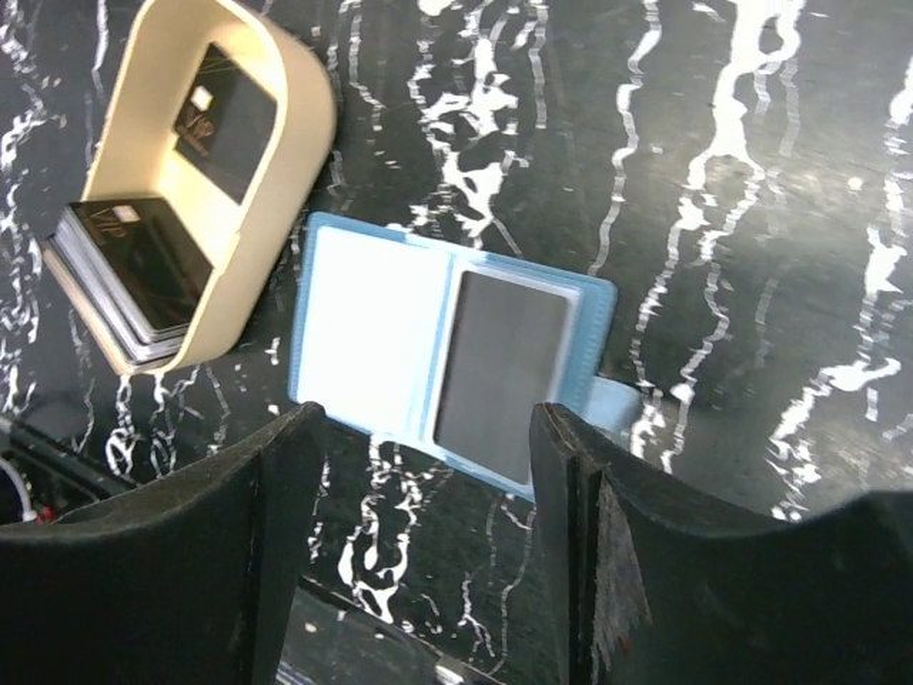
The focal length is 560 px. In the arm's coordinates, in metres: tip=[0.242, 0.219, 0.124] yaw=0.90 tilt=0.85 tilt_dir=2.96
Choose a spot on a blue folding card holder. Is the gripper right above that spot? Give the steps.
Blue folding card holder: pixel (430, 343)
Spot straight below the gripper: (542, 356)
Gap right in the picture ~ -0.055 m
Gap up in the picture ~ 0.002 m
Picture right, in the arm's axes = (cos(yaw), sin(yaw)) = (cos(0.90), sin(0.90)) = (0.622, 0.783)
Picture up, in the arm's axes = (-sin(yaw), cos(yaw)) = (-0.783, 0.622)
Move = gap right * picture right + gap up * picture up = -0.055 * (0.622, 0.783) + 0.002 * (-0.783, 0.622) = (-0.036, -0.042) m
Target = tip + move = (0.242, 0.219) + (-0.036, -0.042) = (0.206, 0.177) m
Distance to move = sqrt((-0.036)**2 + (-0.042)**2) = 0.055 m
Lined up (within 0.02 m)? 0.055 >= 0.02, so no
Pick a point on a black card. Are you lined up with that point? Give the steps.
Black card: pixel (226, 117)
Spot straight below the gripper: (542, 356)
Gap right in the picture ~ -0.172 m
Gap up in the picture ~ 0.112 m
Picture right, in the arm's axes = (cos(yaw), sin(yaw)) = (cos(0.90), sin(0.90)) = (0.622, 0.783)
Picture up, in the arm's axes = (-sin(yaw), cos(yaw)) = (-0.783, 0.622)
Move = gap right * picture right + gap up * picture up = -0.172 * (0.622, 0.783) + 0.112 * (-0.783, 0.622) = (-0.195, -0.065) m
Target = tip + move = (0.242, 0.219) + (-0.195, -0.065) = (0.047, 0.154) m
Distance to move = sqrt((-0.195)**2 + (-0.065)**2) = 0.206 m
Lined up (within 0.02 m)? 0.206 >= 0.02, so no
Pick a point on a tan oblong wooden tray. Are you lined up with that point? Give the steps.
Tan oblong wooden tray: pixel (243, 236)
Spot straight below the gripper: (542, 356)
Gap right in the picture ~ -0.136 m
Gap up in the picture ~ 0.051 m
Picture right, in the arm's axes = (cos(yaw), sin(yaw)) = (cos(0.90), sin(0.90)) = (0.622, 0.783)
Picture up, in the arm's axes = (-sin(yaw), cos(yaw)) = (-0.783, 0.622)
Move = gap right * picture right + gap up * picture up = -0.136 * (0.622, 0.783) + 0.051 * (-0.783, 0.622) = (-0.125, -0.075) m
Target = tip + move = (0.242, 0.219) + (-0.125, -0.075) = (0.117, 0.144) m
Distance to move = sqrt((-0.125)**2 + (-0.075)**2) = 0.146 m
Lined up (within 0.02 m)? 0.146 >= 0.02, so no
